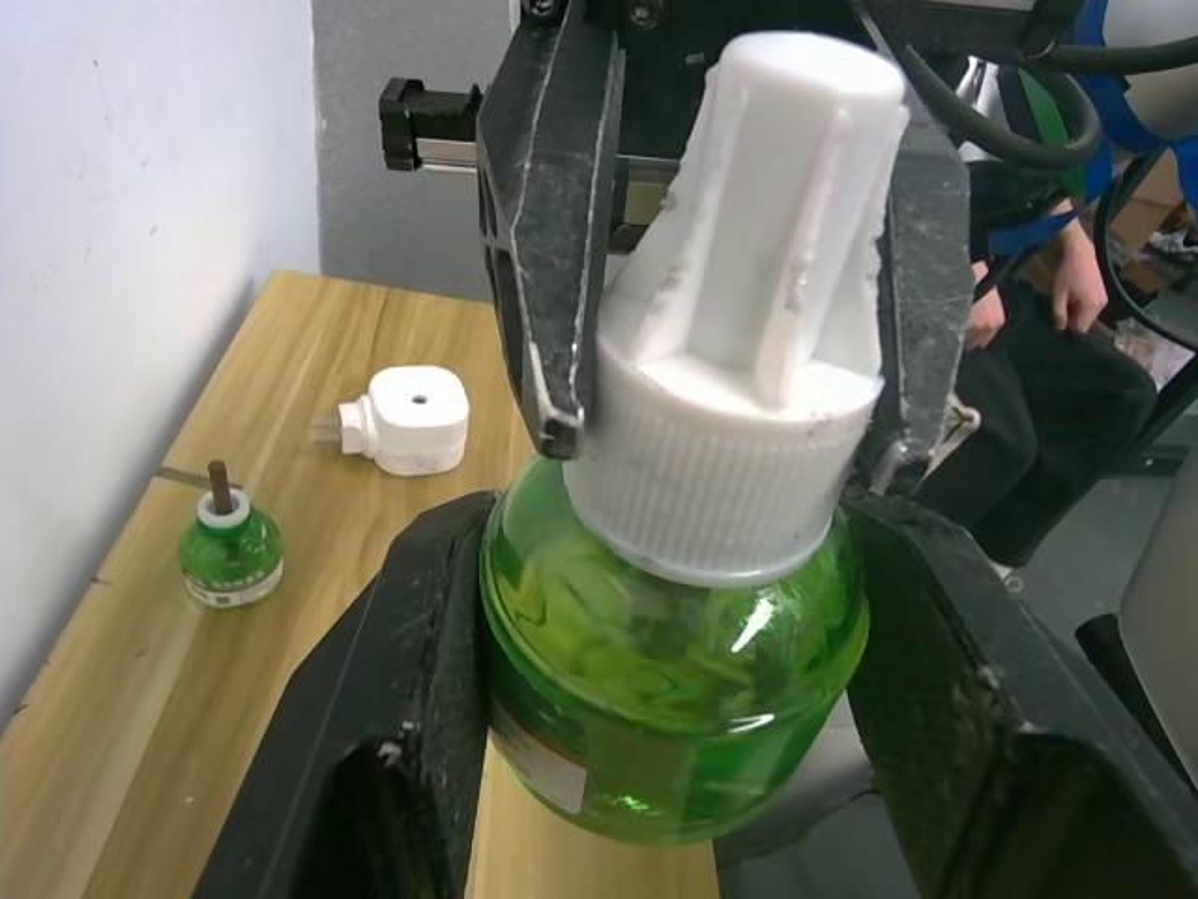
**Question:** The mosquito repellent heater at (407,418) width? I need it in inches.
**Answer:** about 3 in

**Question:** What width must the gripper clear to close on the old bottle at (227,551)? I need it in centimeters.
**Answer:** about 4 cm

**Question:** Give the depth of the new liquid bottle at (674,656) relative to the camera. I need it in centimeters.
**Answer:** about 7 cm

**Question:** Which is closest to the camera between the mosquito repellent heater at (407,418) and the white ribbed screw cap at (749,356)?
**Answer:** the white ribbed screw cap

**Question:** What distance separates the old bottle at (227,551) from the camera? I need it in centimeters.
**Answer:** about 32 cm

